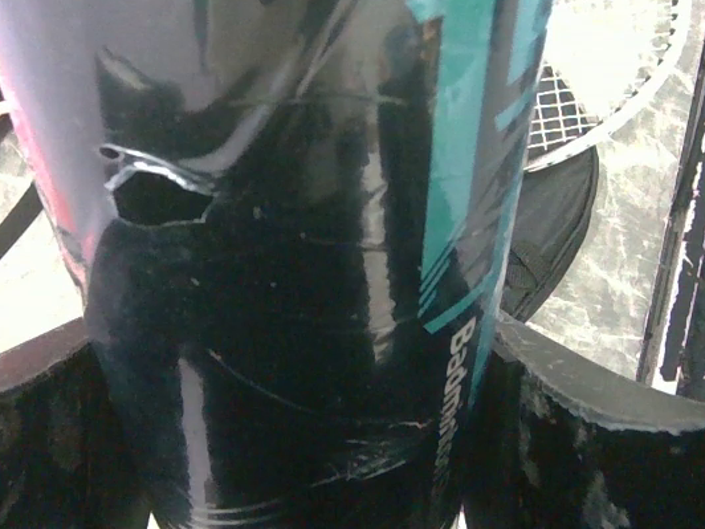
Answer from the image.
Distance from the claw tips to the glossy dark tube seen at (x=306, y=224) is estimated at 9 centimeters.
